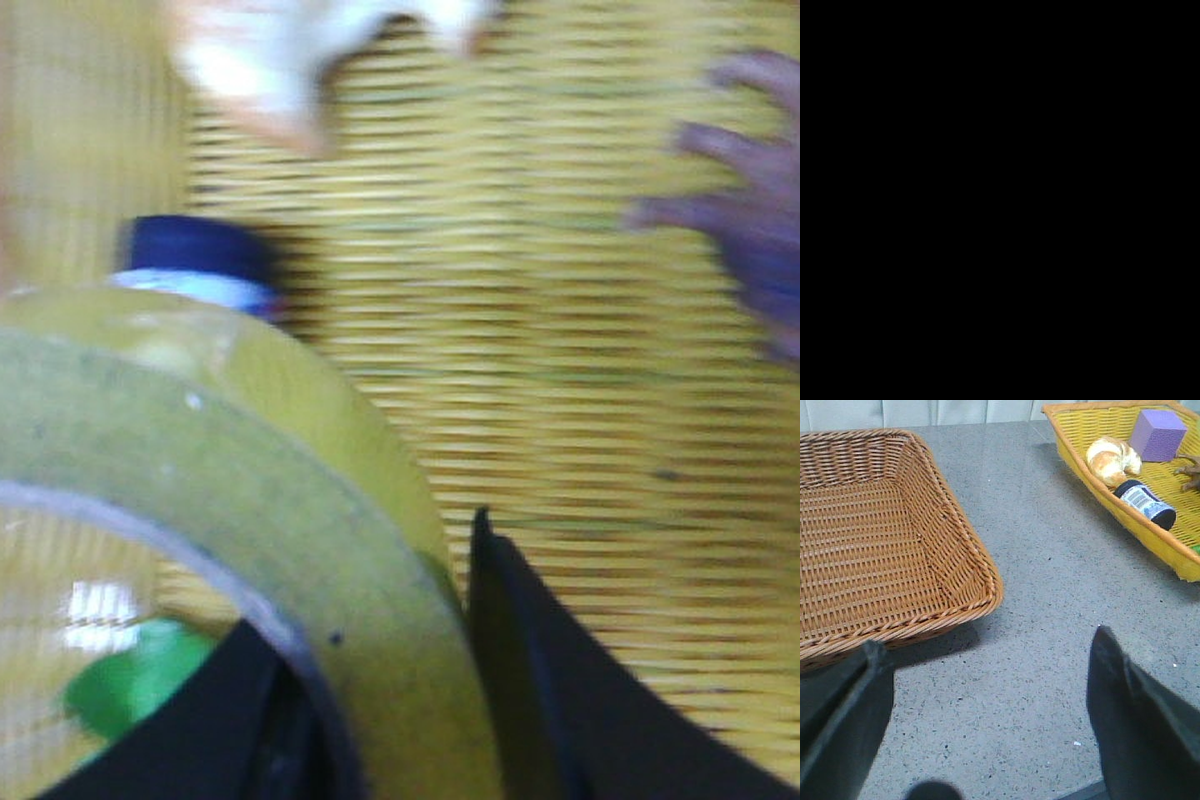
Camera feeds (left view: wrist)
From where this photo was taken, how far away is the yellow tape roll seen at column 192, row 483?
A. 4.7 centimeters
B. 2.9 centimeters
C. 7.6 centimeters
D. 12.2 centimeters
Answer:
C
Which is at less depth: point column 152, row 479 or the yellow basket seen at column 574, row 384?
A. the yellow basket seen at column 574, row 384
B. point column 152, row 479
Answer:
B
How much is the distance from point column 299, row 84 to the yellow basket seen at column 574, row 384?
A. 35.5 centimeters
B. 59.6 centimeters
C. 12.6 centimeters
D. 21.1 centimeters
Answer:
C
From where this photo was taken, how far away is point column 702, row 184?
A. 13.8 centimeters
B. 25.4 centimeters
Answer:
B
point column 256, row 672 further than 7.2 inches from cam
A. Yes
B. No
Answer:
B
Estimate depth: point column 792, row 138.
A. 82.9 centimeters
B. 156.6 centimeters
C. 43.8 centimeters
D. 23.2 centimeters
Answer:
D
